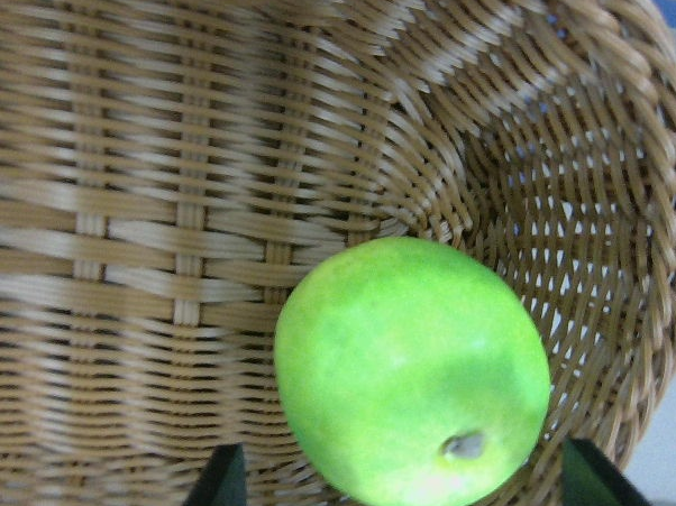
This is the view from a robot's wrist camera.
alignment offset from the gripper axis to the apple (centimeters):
right by 0.1; up by 3.4
